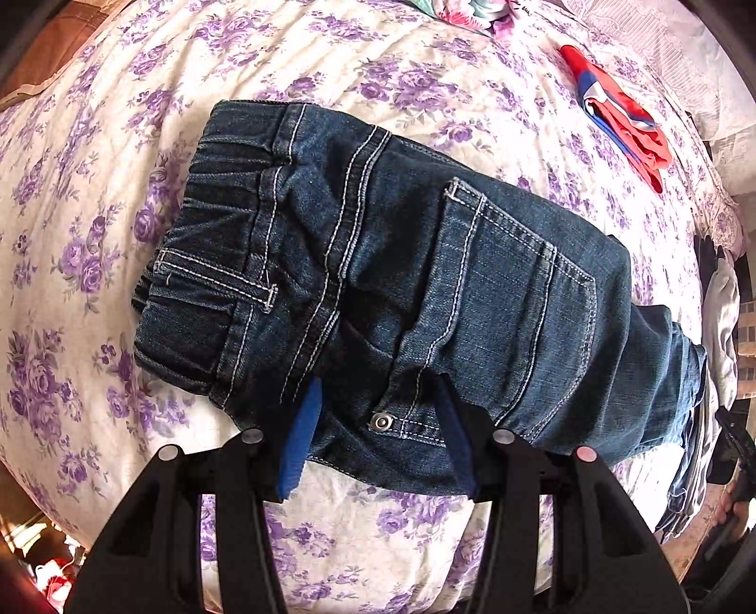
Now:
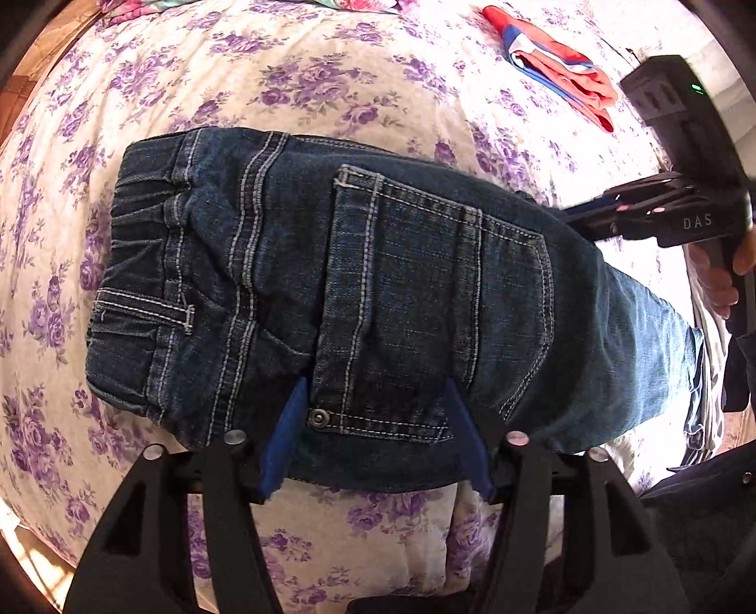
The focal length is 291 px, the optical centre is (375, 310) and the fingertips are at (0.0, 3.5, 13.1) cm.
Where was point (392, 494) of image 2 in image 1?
[422, 501]
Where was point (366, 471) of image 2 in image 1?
[409, 476]
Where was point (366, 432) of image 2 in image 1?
[421, 438]
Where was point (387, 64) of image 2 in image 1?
[482, 88]
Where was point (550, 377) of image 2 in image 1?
[575, 405]
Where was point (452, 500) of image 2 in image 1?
[468, 514]
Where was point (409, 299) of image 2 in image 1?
[486, 317]
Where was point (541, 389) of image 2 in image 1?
[566, 415]
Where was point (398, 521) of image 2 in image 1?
[420, 528]
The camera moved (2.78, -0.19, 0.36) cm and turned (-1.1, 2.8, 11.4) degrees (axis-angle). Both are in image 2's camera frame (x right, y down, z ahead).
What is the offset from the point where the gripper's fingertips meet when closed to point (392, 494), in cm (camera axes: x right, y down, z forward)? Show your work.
In image 1: (422, 501)
Lens distortion: too large to triangulate
Depth ≈ 12.3 cm
Right of the camera ≈ 0.9 cm
Down from the camera ≈ 9.2 cm
From the fingertips = (right, down, depth) - fingertips = (0.9, 9.2, 12.3) - (0.0, 3.5, 13.1) = (0.9, 5.7, -0.8) cm
Would closing now pinch that exact spot? no
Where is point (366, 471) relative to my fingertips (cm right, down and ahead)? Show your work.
In image 1: (409, 476)
Lens distortion: too large to triangulate
Depth ≈ 11.3 cm
Right of the camera ≈ -0.4 cm
Down from the camera ≈ 7.1 cm
From the fingertips = (right, down, depth) - fingertips = (-0.4, 7.1, 11.3) - (0.0, 3.5, 13.1) = (-0.4, 3.6, -1.8) cm
Would closing now pinch that exact spot? no
